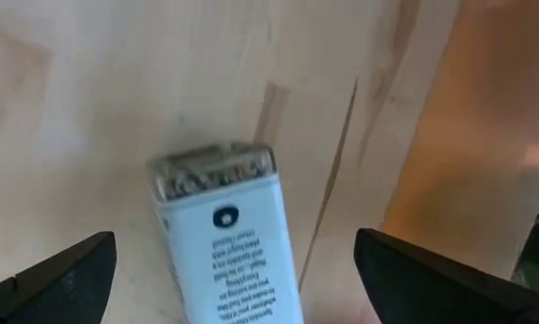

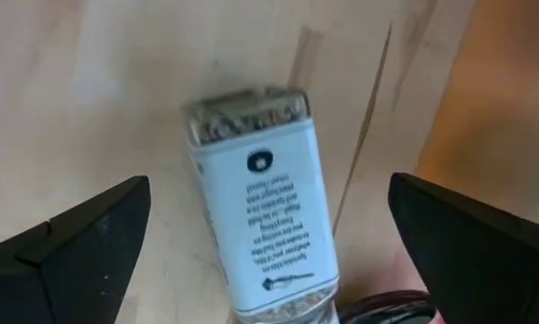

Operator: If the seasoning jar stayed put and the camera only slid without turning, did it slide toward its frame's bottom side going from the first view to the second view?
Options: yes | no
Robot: yes
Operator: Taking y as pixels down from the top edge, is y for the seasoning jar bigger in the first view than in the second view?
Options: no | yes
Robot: yes
